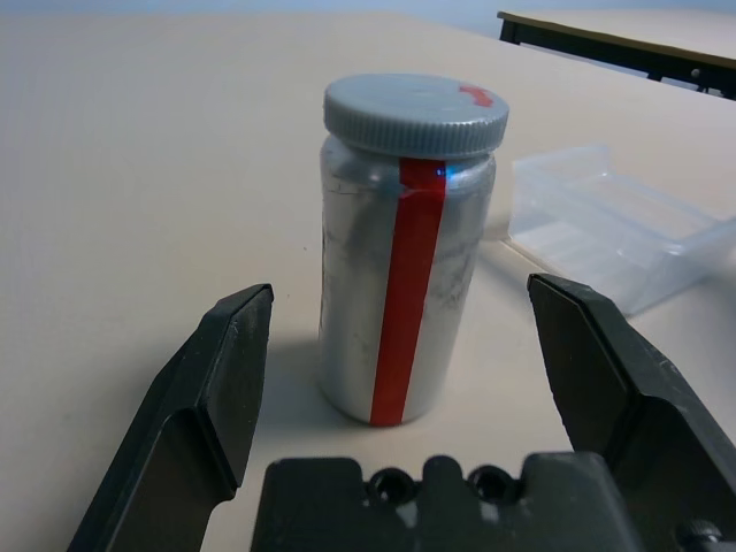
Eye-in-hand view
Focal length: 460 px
Question: Distance of the surface at (176, 400) from the lens?
Answer: Roughly 0.077m from the viewpoint.

Question: If you measured straight from the surface at (414, 231) to the surface at (176, 400) with a ruler, what would you get?
Answer: Around 0.074m, point to point.

Question: What's the z-distance of the surface at (60, 472) from the camera?
Answer: It's roughly 0.146m from the lens.

